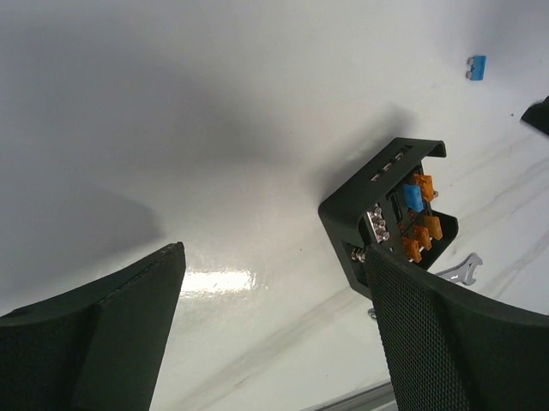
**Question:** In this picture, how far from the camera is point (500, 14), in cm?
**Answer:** About 26.9 centimetres from the camera.

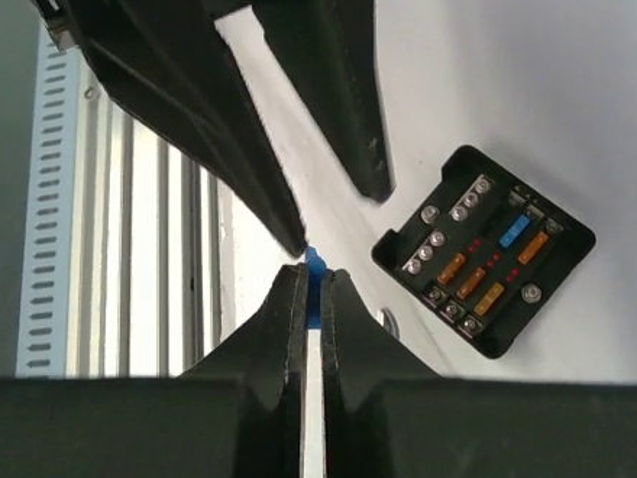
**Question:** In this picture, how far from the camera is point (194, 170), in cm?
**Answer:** About 39.5 centimetres from the camera.

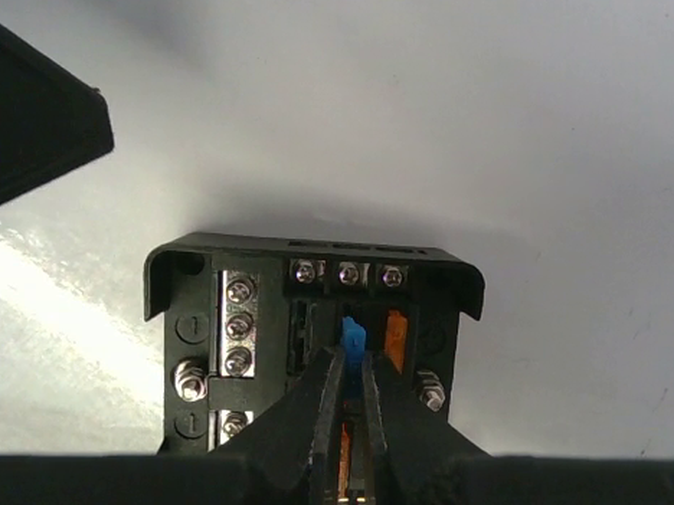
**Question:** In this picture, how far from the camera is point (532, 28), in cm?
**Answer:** About 17.0 centimetres from the camera.

